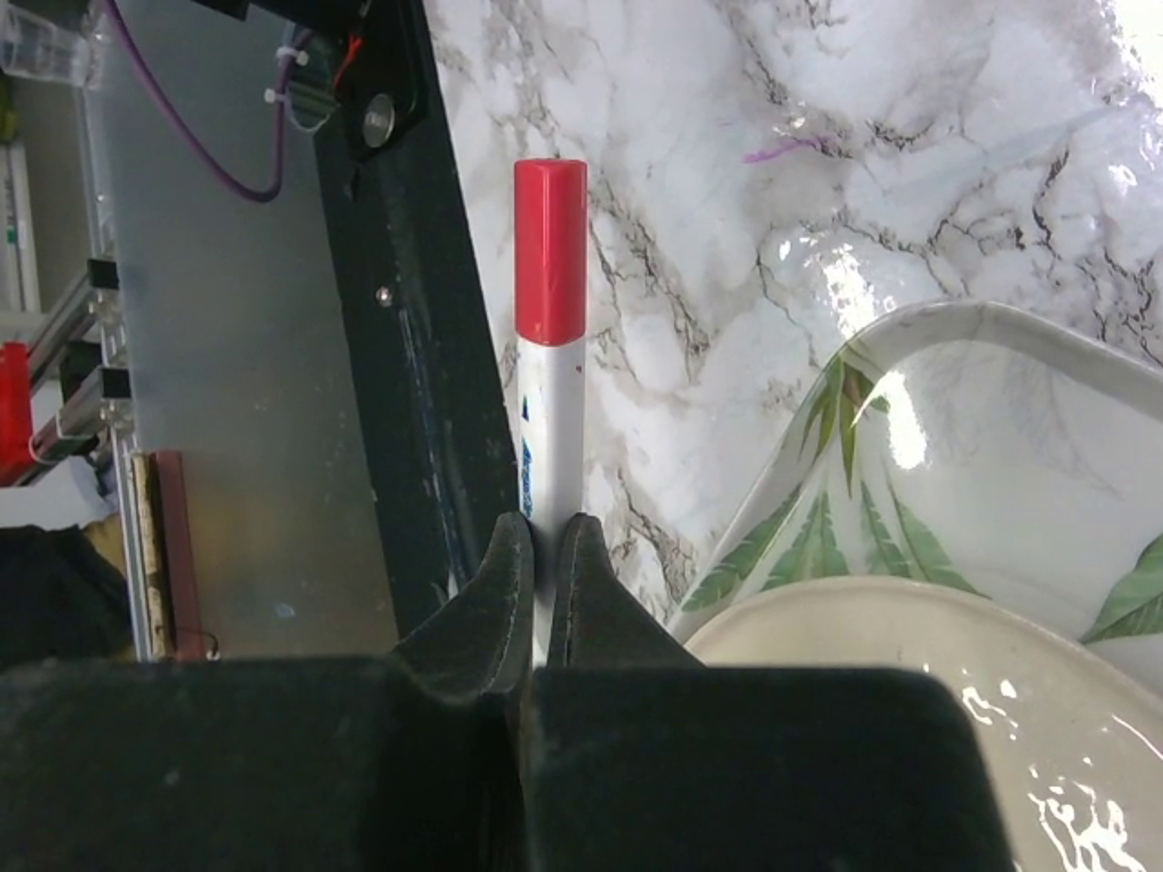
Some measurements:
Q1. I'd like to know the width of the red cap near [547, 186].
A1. about 0.012 m

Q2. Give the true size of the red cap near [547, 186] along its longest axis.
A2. about 0.030 m

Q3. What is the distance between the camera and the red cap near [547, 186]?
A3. about 0.114 m

